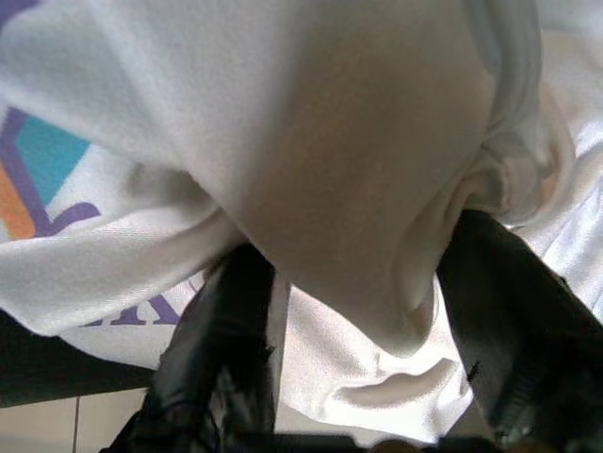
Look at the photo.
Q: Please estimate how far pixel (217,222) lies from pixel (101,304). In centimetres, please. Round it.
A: 3 cm
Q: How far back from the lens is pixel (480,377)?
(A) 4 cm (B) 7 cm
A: B
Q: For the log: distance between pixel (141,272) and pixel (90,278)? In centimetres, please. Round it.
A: 1 cm
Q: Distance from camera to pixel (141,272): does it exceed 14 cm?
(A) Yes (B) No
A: B
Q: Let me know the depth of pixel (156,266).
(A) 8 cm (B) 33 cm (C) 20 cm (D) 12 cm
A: A
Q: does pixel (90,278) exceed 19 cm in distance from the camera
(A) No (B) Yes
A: A
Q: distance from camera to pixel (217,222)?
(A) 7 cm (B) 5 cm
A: A
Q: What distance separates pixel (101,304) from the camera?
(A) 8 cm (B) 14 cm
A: A
